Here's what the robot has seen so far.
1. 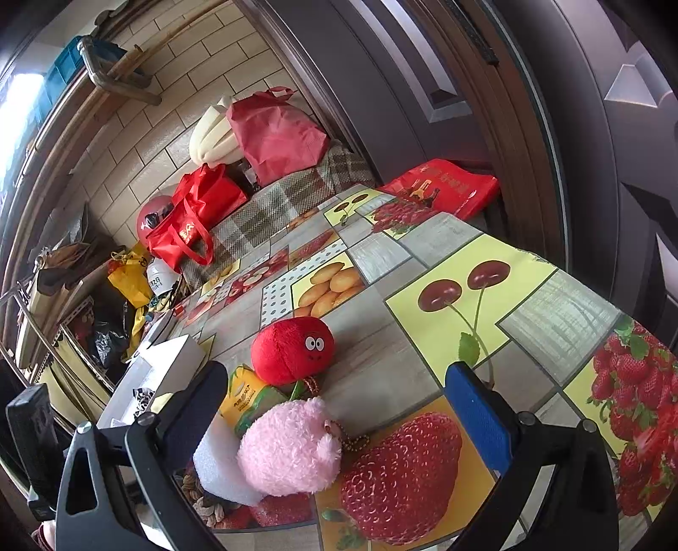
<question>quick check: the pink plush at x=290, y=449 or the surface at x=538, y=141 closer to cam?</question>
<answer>The pink plush at x=290, y=449.</answer>
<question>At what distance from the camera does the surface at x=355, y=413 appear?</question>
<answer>6.5 in.</answer>
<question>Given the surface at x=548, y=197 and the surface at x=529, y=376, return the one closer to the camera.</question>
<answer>The surface at x=529, y=376.</answer>
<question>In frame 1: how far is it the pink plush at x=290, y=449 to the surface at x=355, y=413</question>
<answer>2.3 in.</answer>
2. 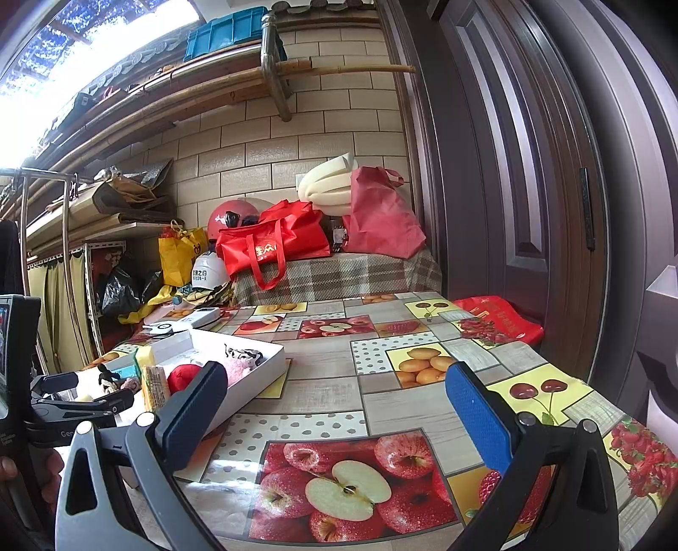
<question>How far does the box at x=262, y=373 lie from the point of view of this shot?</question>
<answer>13.2 in.</answer>
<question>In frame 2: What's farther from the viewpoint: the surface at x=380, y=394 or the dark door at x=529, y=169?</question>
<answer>The dark door at x=529, y=169.</answer>
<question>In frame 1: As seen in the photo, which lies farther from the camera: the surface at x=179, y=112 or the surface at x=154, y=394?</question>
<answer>The surface at x=179, y=112.</answer>
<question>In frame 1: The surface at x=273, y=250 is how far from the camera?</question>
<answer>24.0 in.</answer>
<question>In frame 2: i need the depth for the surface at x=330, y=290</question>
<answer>35.5 in.</answer>
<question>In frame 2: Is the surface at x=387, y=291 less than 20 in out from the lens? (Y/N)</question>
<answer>N.</answer>
